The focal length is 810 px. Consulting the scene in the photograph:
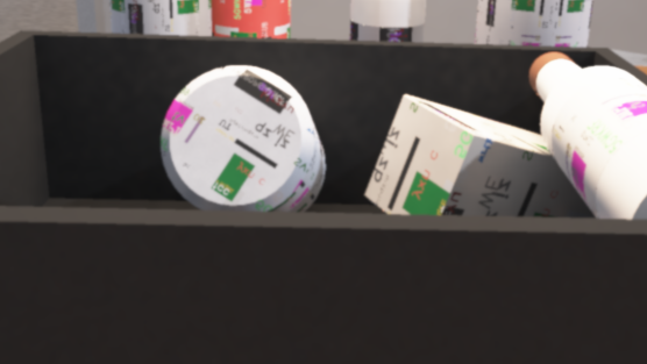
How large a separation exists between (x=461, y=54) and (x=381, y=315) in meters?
0.298

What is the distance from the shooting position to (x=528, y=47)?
54.6cm

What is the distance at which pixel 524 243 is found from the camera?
0.899ft

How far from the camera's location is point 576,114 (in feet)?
1.277

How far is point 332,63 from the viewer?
54.4 centimetres

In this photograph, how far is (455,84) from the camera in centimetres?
54.9

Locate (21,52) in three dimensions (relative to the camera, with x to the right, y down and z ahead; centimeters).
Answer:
(-19.1, -8.2, 51.9)

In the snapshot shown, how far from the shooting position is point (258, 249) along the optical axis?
275mm

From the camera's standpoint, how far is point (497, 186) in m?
0.433

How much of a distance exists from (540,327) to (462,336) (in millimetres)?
28

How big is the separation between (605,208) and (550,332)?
0.073 metres

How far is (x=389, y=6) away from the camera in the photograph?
616 millimetres

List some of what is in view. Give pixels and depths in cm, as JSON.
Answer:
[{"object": "bottle", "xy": [641, 150], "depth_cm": 32.4}, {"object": "jar", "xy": [242, 143], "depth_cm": 41.5}]

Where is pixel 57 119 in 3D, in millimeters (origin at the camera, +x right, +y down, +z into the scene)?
(-181, -43, 560)

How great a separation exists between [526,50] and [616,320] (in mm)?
291
